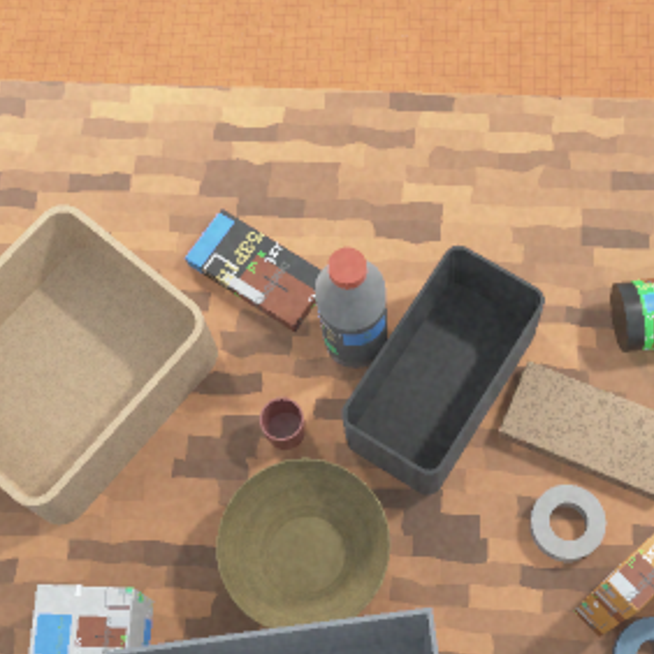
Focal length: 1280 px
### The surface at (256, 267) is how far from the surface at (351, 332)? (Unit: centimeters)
15

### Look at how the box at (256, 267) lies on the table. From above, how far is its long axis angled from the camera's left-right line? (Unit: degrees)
34

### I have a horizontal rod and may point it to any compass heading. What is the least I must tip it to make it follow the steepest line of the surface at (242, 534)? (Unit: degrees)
50

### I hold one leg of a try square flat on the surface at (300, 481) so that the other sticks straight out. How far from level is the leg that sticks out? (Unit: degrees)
38

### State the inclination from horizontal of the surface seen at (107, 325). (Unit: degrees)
0

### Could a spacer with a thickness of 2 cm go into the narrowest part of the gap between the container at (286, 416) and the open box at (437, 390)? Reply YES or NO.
YES

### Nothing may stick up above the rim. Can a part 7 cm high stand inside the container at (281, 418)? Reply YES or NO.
NO

